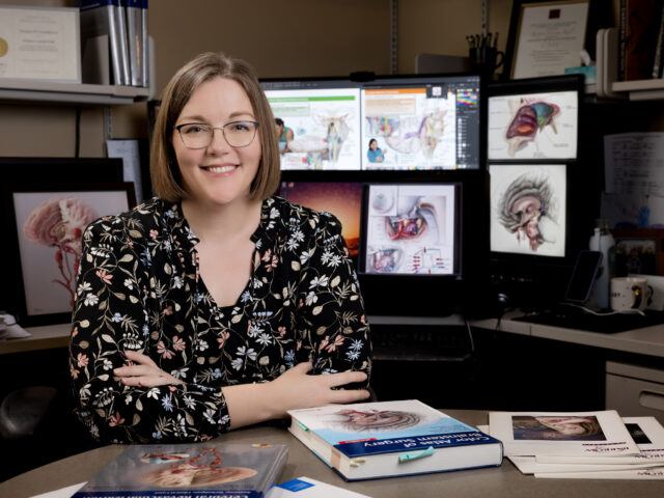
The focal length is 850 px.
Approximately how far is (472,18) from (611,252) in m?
1.14

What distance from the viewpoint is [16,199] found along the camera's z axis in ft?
7.42

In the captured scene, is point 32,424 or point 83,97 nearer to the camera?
point 32,424

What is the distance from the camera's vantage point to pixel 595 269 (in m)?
2.33

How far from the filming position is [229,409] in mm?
1296

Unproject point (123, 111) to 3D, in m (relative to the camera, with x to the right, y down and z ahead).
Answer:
(-0.67, -0.44, 2.73)

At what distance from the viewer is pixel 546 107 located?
2.43 meters

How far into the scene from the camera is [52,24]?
7.77 feet

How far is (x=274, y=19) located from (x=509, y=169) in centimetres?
112

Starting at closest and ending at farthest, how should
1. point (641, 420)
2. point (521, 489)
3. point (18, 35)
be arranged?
point (521, 489), point (641, 420), point (18, 35)

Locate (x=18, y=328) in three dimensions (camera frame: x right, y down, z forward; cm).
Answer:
(-75, 19, 203)

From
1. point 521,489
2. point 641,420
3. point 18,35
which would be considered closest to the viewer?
point 521,489

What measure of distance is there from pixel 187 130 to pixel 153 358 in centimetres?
42

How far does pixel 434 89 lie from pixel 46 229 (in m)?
1.15

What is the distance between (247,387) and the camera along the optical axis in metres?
1.34

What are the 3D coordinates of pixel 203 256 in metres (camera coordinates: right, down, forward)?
(-0.24, 0.01, 1.56)

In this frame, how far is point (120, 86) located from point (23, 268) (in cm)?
59

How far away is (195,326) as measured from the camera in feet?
4.99

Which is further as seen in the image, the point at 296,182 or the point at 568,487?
the point at 296,182

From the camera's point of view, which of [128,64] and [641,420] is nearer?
[641,420]

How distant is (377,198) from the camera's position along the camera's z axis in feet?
7.73

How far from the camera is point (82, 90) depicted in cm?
238

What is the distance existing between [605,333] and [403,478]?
112 cm
